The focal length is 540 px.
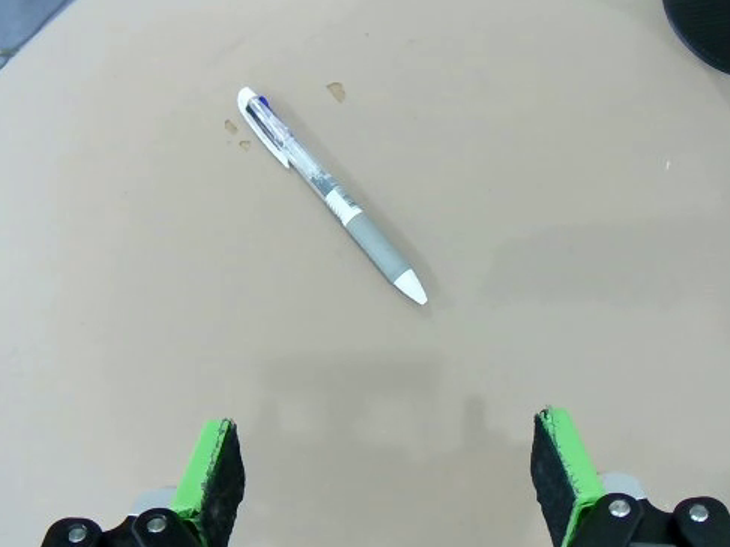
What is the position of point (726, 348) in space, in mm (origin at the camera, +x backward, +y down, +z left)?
(-216, 35, -171)

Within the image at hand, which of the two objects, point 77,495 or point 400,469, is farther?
point 77,495

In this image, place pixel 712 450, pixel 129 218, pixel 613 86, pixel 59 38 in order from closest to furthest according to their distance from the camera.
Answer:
1. pixel 712 450
2. pixel 613 86
3. pixel 129 218
4. pixel 59 38

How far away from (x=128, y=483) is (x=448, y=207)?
21.3 cm

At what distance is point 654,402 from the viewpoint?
0.717ft

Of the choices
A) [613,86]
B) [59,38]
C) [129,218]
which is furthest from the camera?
[59,38]

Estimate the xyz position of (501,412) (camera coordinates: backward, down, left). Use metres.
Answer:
(-0.229, 0.061, -0.060)

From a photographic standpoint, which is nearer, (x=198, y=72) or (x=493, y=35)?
(x=493, y=35)

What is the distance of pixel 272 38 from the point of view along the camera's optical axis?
273 millimetres

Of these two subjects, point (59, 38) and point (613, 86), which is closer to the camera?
point (613, 86)

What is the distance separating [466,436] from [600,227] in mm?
113

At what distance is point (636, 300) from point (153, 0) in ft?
1.047

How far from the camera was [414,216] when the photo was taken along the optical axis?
247 mm

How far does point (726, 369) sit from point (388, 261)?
0.169 meters

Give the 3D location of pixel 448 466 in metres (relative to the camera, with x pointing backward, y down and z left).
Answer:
(-0.229, 0.086, -0.037)

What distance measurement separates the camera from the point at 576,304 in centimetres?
23.1

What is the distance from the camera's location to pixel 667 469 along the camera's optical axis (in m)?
0.213

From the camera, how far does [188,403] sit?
0.824ft

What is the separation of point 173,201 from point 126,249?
0.036 m

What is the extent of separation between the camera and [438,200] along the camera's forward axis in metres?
0.247

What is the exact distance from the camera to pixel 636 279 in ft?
0.747

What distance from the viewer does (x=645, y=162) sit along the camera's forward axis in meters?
0.234

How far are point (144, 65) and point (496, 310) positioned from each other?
0.237 meters
